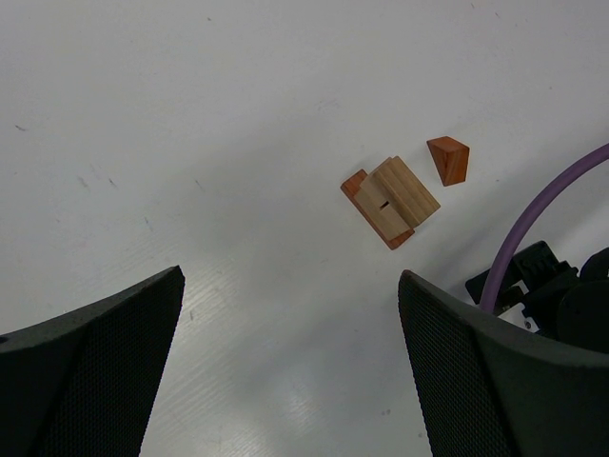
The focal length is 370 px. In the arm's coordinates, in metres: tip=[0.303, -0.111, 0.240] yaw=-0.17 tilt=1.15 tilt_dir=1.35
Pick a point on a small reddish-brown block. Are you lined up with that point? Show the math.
Small reddish-brown block: pixel (449, 152)
Spot straight below the gripper: (270, 307)
Offset right in the picture ≈ 0.190 m
Offset up in the picture ≈ 0.170 m
Picture right, in the arm's axes = (cos(yaw), sin(yaw)) = (cos(-0.17), sin(-0.17)) = (0.986, -0.169)
Picture up, in the arm's axes = (-sin(yaw), cos(yaw)) = (0.169, 0.986)
Move = offset right × picture right + offset up × picture up = 0.190 × (0.986, -0.169) + 0.170 × (0.169, 0.986) = (0.216, 0.136) m
Target = tip + move = (0.303, -0.111) + (0.216, 0.136) = (0.519, 0.025) m
Length of the move = √(0.216² + 0.136²) = 0.255 m
Lined up (within 0.02 m)? 0.255 ≥ 0.02, so no
